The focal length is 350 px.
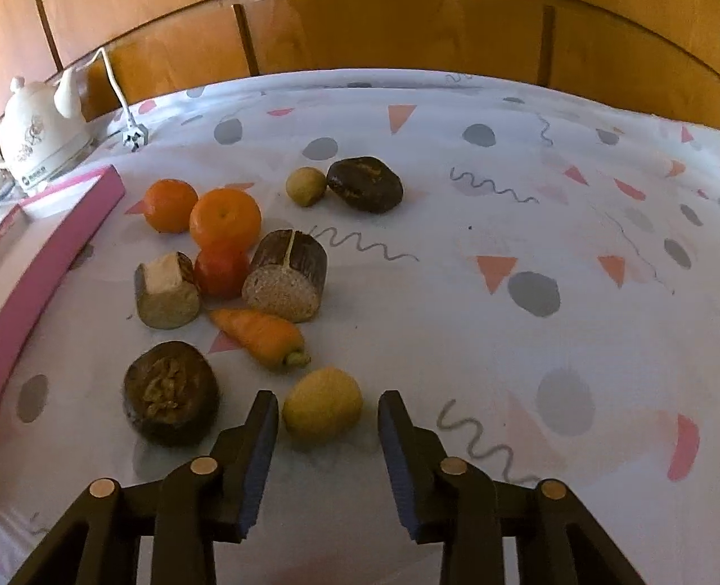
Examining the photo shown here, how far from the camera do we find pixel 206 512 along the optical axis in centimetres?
5.8

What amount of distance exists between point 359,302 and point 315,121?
0.200m

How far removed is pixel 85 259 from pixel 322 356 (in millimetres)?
198

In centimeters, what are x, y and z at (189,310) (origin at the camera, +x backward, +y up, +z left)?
(-15.2, -0.8, 8.2)

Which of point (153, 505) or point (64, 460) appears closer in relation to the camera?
point (153, 505)

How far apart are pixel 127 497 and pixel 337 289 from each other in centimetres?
13.0

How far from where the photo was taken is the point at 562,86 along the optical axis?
341mm

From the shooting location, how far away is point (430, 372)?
0.137 m

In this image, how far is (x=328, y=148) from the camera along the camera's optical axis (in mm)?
272

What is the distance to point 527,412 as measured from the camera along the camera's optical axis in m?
0.122

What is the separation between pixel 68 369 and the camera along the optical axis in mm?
134

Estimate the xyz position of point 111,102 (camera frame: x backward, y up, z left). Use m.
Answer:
(-0.406, 0.331, 0.408)

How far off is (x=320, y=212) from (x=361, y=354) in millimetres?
108

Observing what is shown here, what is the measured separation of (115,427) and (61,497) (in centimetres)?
4.7

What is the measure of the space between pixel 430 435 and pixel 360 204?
0.143m

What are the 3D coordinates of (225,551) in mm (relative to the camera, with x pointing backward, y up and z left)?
(-87, -88, 44)

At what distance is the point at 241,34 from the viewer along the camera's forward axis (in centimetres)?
34.6

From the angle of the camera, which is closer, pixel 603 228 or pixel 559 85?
pixel 603 228

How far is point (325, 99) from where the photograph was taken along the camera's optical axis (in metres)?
0.344

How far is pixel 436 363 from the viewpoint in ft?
0.458

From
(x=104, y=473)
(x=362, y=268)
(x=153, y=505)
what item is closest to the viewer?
(x=153, y=505)

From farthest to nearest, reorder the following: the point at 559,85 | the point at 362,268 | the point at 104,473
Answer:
the point at 559,85 > the point at 362,268 > the point at 104,473
